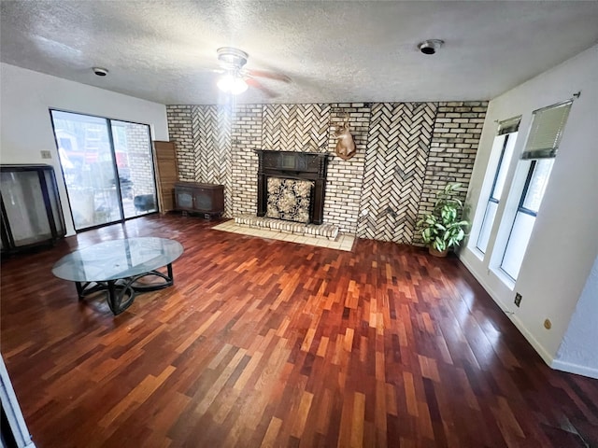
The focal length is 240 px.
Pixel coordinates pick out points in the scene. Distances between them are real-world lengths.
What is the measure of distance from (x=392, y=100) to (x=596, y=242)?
121 inches

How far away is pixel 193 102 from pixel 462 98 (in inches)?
185

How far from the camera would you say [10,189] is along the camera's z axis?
120 inches

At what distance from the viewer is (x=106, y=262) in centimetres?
232

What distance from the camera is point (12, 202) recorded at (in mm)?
3074

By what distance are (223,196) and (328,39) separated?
4.03 metres

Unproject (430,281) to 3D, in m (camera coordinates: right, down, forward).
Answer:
(1.66, 0.73, 3.05)

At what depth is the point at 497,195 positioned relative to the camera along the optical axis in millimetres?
3232

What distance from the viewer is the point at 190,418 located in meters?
1.35

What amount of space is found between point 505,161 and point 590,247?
198 cm

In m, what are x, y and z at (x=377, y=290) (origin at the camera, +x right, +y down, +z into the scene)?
(0.90, 0.77, 2.78)

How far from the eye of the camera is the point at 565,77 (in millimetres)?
2066

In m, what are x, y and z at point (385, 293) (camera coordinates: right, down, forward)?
(0.98, 0.79, 2.73)

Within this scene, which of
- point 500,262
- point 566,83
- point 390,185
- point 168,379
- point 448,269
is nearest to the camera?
point 168,379

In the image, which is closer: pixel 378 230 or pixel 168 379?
pixel 168 379

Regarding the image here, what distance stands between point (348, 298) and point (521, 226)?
2029 mm

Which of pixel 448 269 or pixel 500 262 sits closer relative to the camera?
pixel 500 262

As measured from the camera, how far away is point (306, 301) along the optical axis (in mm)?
2482

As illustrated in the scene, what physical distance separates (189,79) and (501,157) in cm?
431

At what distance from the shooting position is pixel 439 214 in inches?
157

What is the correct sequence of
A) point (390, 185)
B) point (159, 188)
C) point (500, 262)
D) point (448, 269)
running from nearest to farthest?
point (500, 262) → point (448, 269) → point (390, 185) → point (159, 188)

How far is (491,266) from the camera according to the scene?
291 cm

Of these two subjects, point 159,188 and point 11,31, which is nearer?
point 11,31
